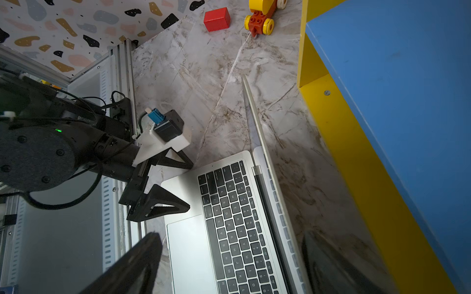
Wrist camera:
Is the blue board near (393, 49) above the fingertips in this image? Yes
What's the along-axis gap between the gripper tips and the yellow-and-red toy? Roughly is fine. 36 centimetres
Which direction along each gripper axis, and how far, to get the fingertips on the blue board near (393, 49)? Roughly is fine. 15 centimetres right, 9 centimetres up, 11 centimetres forward
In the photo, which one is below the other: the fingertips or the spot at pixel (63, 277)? The spot at pixel (63, 277)
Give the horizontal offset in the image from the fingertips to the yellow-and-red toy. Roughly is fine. 5 centimetres right
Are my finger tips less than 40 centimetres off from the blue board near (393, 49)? Yes
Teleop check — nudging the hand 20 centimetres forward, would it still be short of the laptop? No
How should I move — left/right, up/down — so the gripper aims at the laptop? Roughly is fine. 0 centimetres right, 20 centimetres down
